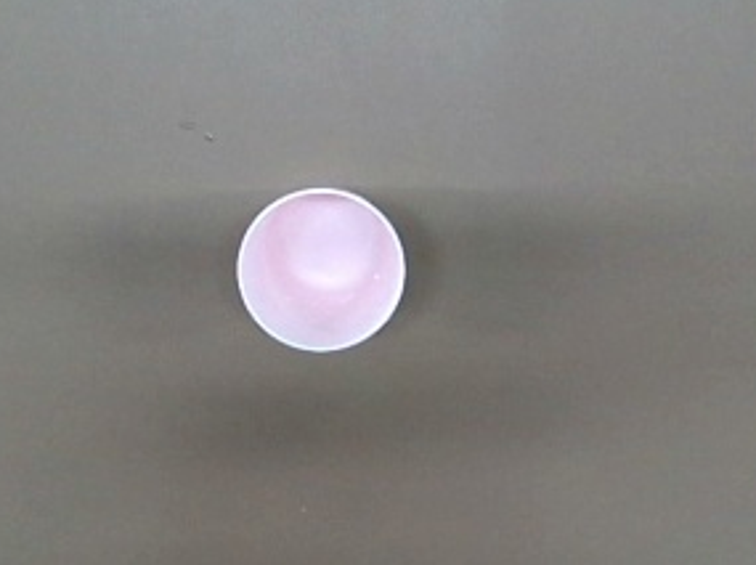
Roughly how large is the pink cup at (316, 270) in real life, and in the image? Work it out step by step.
Real span ≈ 8.5 cm
Endpoints: (237, 270), (404, 270)
Apparent span = 404 - 237 = 167 px
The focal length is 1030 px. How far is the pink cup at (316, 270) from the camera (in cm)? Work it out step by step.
Depth = focal length × real span / apparent span = 1030 × 8.5 / 167 = 52.4 cm
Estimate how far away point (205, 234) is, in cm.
54.9
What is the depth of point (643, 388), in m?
0.572
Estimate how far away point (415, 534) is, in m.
0.592
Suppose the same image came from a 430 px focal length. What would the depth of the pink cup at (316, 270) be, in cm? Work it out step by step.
Depth = focal length × real span / apparent span = 430 × 8.5 / 167 = 21.9 cm
